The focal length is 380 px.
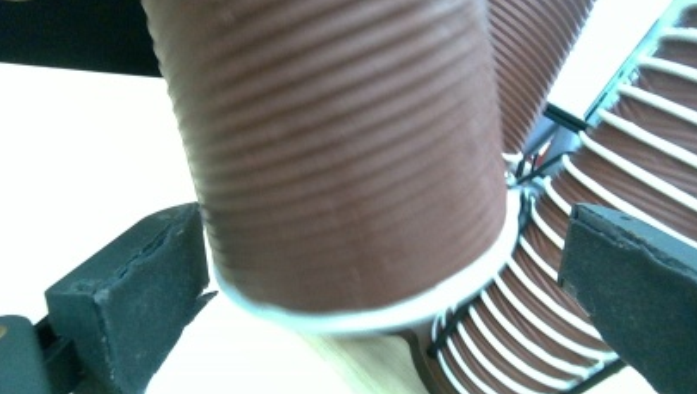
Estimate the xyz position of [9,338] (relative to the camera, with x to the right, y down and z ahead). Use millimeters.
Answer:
(-58, 24, 64)

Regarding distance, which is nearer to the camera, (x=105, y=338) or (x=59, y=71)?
(x=105, y=338)

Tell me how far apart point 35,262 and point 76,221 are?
0.039 meters

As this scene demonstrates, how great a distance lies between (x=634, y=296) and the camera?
82 mm

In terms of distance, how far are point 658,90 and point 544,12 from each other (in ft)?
0.205

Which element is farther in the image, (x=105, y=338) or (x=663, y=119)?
(x=663, y=119)

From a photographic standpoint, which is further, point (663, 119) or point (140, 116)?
point (140, 116)

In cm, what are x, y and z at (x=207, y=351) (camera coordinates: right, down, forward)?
(-7.5, 8.2, 19.9)

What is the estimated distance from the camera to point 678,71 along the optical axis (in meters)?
0.160

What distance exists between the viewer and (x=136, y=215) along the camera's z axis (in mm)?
258

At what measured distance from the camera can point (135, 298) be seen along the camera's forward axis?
0.245 ft

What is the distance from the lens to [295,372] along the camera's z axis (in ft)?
0.691

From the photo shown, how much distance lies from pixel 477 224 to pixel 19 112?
0.375 metres

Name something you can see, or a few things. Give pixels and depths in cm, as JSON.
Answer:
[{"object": "brown ribbed paper cup", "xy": [333, 162], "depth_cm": 5.8}]

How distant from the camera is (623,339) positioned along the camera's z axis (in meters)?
0.086

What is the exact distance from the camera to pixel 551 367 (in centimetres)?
20.1

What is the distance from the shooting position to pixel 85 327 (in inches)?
2.64

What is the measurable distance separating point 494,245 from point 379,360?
0.635ft
